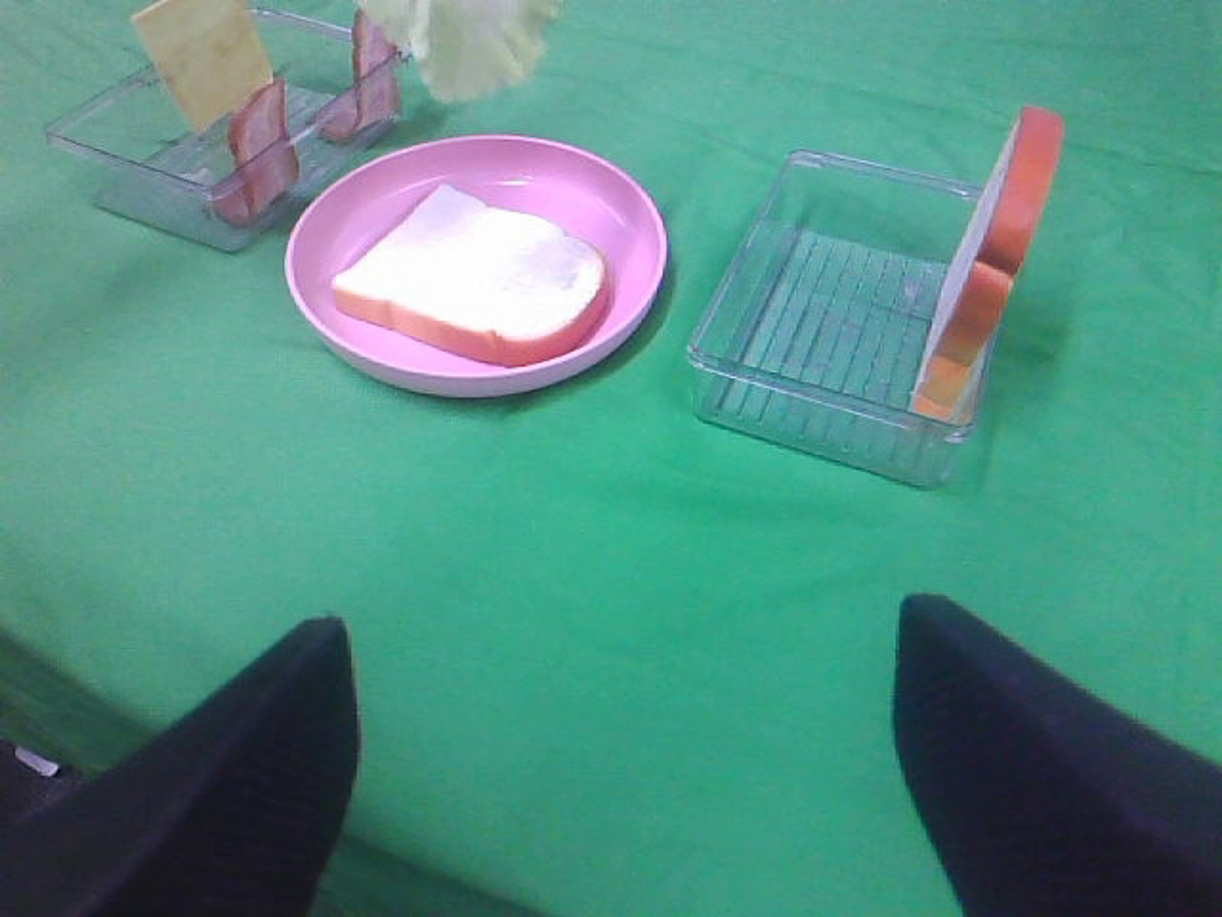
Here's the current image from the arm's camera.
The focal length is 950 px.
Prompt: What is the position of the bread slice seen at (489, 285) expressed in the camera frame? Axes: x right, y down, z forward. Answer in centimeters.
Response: (-6.3, -7.3, 50.1)

